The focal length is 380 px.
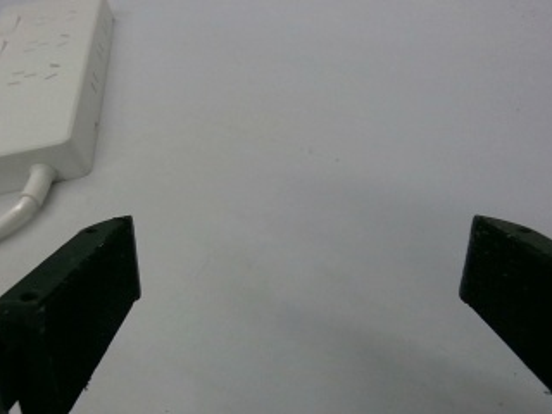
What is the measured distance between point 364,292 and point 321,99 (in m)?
0.13

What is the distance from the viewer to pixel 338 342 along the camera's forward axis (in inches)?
5.24

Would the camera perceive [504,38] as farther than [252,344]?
Yes

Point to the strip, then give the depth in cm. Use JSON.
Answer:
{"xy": [11, 85], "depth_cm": 22.3}

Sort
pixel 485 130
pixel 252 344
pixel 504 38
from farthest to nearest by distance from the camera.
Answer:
1. pixel 504 38
2. pixel 485 130
3. pixel 252 344

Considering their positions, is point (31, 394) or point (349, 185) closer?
point (31, 394)

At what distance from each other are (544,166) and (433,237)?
0.234 feet

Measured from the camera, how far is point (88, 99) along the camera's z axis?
0.22m

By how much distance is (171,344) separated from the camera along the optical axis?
13.6cm

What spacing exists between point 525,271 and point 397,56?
0.700 ft

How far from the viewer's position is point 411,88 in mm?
229

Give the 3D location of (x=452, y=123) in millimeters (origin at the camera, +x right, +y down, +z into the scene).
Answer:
(95, -45, 205)

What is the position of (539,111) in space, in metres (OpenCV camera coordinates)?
(0.142, -0.052, 0.206)

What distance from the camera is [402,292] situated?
5.65 inches

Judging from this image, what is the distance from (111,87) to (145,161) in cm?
9.2

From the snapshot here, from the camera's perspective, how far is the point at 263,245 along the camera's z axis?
0.16 meters

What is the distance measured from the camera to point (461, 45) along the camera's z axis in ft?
0.84

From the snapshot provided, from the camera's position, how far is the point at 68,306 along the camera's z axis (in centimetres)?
6.4
